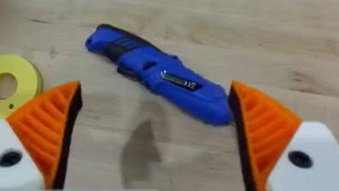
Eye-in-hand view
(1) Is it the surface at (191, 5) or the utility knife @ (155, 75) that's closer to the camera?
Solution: The utility knife @ (155, 75).
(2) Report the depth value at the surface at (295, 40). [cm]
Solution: 42.2 cm.
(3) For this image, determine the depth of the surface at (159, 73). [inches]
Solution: 14.4 in.
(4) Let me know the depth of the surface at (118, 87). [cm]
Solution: 40.4 cm.
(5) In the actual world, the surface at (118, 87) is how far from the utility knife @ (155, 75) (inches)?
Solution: 2.5 in.
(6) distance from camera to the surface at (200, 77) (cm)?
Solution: 37.4 cm.
